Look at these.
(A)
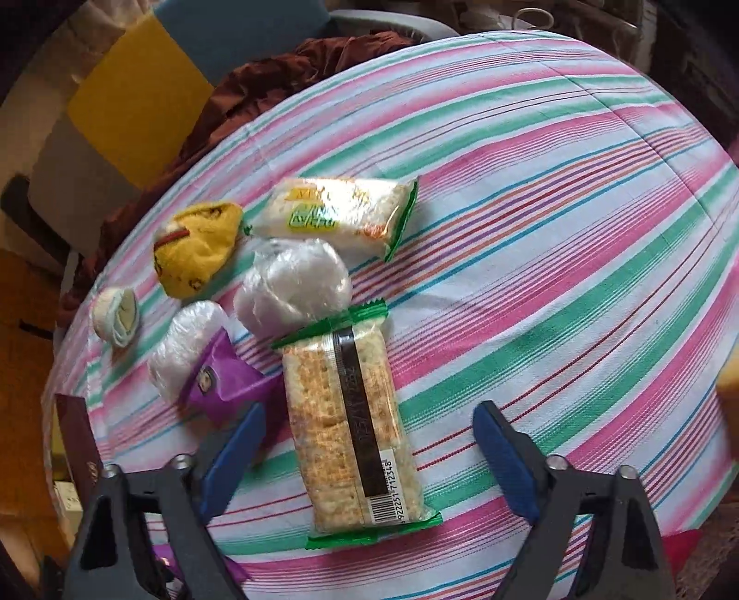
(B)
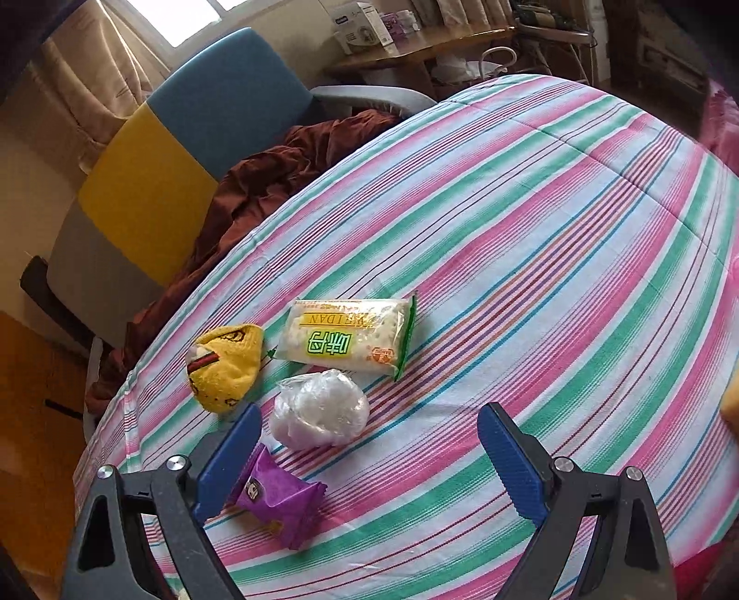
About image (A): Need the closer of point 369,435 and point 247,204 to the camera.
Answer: point 369,435
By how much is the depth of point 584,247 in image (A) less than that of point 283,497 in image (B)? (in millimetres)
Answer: 27 mm
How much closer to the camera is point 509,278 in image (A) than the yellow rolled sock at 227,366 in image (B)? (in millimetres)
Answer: 71 mm
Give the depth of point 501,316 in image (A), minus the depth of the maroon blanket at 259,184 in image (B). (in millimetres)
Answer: -312 mm
